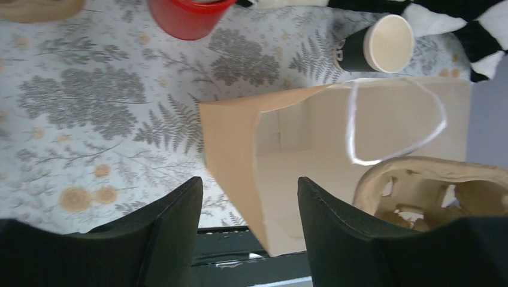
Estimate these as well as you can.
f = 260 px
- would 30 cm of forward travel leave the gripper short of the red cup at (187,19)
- no
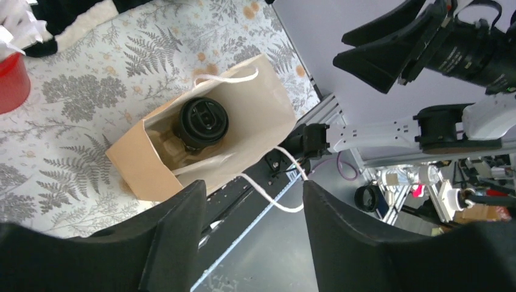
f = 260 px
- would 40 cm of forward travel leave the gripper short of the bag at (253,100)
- no
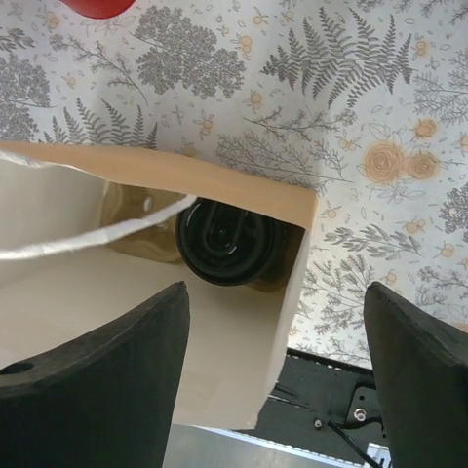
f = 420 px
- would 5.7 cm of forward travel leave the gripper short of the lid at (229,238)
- yes
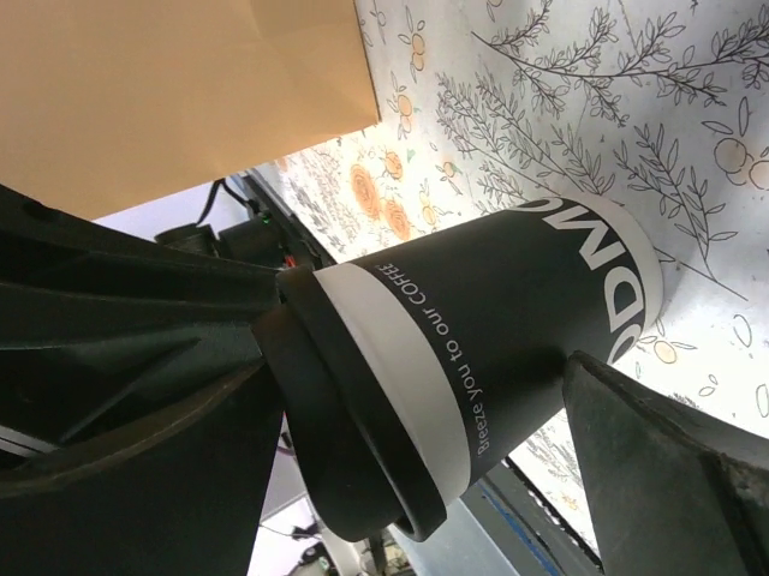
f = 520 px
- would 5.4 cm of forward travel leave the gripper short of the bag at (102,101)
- yes
